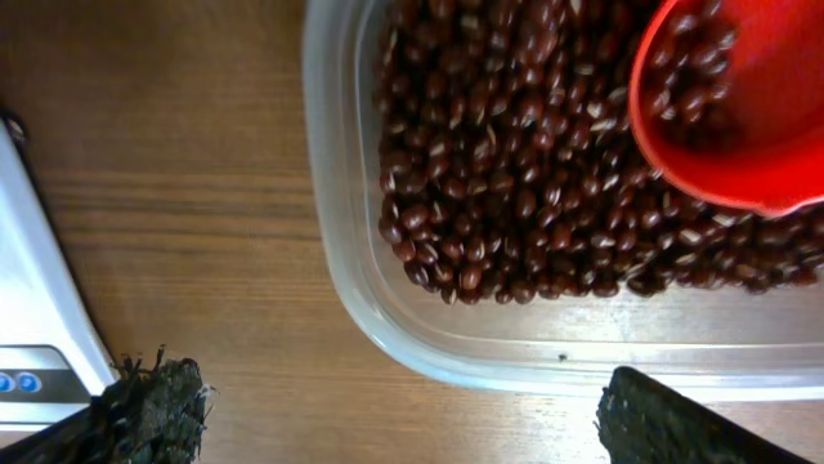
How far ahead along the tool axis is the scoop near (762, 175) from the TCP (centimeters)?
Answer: About 2.6 centimeters.
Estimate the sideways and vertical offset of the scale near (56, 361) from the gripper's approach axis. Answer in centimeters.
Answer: Left by 16.2 centimeters and down by 6.2 centimeters.
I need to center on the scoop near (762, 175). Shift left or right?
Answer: Right.
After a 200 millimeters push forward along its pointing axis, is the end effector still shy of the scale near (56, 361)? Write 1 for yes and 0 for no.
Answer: 0
